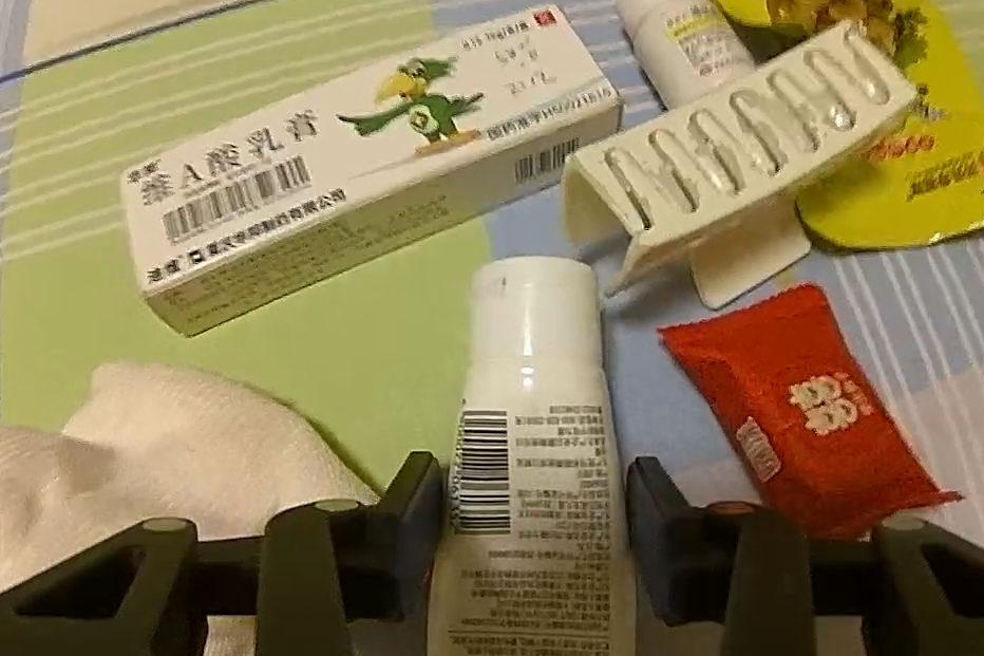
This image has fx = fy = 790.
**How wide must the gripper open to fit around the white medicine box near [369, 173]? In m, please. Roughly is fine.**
0.05 m

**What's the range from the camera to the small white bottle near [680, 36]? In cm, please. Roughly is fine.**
20 cm

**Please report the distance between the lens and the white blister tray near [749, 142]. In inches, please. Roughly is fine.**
7 in

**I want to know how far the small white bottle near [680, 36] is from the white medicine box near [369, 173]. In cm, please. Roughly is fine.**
9 cm

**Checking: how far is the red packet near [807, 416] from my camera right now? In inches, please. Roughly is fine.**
6 in

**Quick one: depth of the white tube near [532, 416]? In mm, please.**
146 mm

